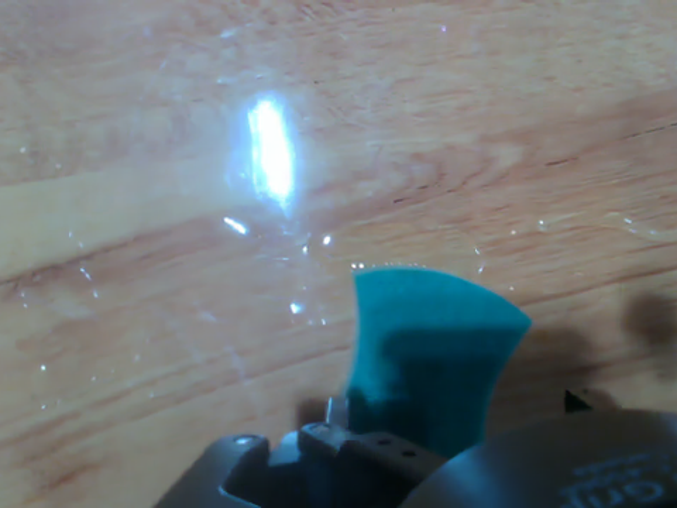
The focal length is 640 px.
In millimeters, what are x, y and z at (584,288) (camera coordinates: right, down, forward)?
(115, 16, 297)

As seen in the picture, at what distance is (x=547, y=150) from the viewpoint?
11.61 inches

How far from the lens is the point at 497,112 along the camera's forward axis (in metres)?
0.294

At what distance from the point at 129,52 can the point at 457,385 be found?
207mm

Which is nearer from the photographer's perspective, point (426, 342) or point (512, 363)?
point (426, 342)

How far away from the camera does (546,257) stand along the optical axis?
0.971 ft

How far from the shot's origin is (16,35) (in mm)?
290

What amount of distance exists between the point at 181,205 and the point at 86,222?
0.141ft

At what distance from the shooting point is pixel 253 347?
29.5 centimetres

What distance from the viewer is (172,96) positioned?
0.292 meters

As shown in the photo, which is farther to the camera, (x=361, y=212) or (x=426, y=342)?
(x=361, y=212)

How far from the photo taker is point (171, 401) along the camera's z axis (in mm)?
295

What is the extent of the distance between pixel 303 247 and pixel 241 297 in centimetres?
3.7

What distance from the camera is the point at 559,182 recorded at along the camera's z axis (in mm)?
295

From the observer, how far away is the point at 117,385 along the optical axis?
0.966ft

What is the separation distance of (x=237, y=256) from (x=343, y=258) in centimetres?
4.9

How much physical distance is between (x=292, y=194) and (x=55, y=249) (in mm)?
110

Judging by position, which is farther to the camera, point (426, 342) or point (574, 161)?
point (574, 161)

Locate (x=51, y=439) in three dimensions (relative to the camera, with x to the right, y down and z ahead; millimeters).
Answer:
(-131, 85, 295)

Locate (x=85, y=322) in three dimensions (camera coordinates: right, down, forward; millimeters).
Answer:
(-115, 31, 293)

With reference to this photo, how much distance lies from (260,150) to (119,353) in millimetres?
113
